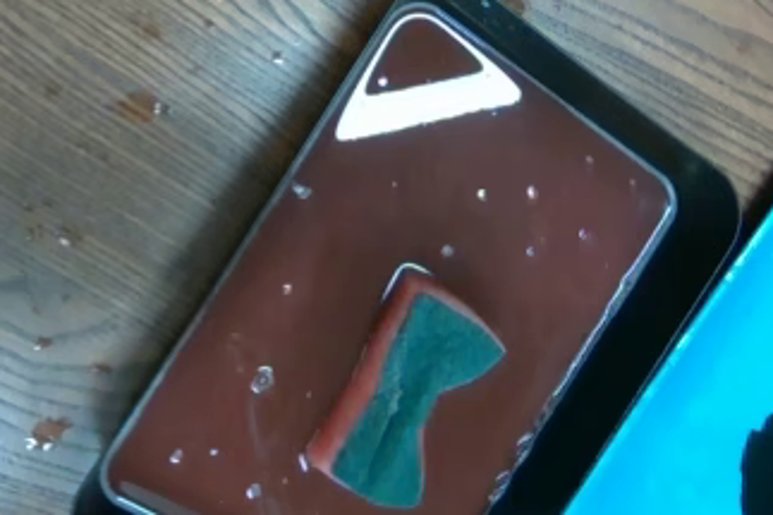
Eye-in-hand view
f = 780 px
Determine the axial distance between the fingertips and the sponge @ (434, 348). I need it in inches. About 8.1 inches along the axis.
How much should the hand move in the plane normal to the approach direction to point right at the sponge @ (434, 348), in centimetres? Go 2.8 centimetres right and 15.1 centimetres down.
